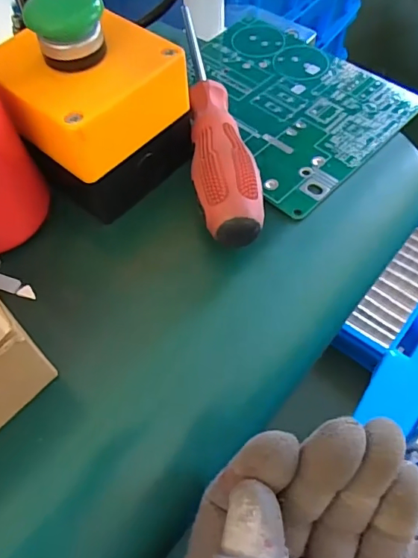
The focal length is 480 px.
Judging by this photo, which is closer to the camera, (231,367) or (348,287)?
(231,367)

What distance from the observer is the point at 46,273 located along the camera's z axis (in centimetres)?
23.8

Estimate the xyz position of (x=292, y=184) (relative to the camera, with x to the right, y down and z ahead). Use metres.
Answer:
(0.044, -0.051, 0.258)

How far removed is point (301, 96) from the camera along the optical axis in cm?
30.0

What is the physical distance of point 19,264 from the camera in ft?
0.781

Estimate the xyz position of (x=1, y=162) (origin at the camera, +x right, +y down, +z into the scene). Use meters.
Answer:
(-0.094, -0.052, 0.213)

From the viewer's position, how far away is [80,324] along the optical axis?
228 mm

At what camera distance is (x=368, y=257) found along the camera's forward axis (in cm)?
27.7

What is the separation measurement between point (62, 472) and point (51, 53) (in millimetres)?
187

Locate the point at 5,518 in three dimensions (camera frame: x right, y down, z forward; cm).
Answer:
(-8.6, 10.1, 19.5)

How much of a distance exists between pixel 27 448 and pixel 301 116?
0.766 ft

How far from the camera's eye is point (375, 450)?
6.90 inches

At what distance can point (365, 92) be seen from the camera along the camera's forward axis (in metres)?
0.296

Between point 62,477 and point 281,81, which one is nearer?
point 62,477

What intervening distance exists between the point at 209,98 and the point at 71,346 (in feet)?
0.498

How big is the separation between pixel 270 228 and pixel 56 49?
0.425 ft

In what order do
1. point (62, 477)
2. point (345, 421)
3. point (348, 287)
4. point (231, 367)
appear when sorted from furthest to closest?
point (348, 287)
point (231, 367)
point (62, 477)
point (345, 421)

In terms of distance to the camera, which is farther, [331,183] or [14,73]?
[331,183]

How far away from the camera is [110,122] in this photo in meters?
0.207

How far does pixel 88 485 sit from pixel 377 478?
12.3 centimetres

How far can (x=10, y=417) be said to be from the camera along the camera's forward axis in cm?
19.4

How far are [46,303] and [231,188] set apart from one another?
10.4 cm

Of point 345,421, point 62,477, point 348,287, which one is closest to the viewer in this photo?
point 345,421
